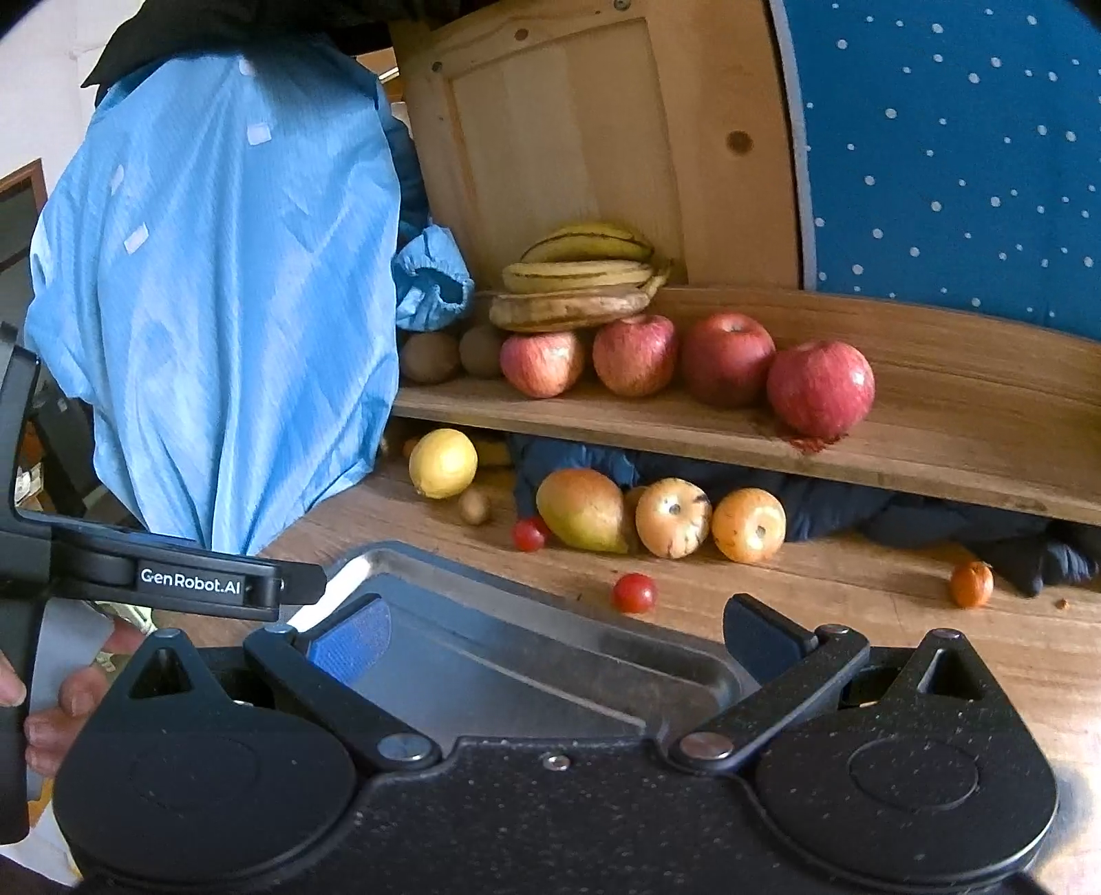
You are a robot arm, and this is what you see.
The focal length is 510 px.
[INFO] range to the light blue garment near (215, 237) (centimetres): 31.4
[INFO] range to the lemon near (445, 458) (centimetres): 39.8
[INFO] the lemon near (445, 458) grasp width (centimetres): 5.5
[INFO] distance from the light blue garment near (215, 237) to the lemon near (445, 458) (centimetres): 27.4
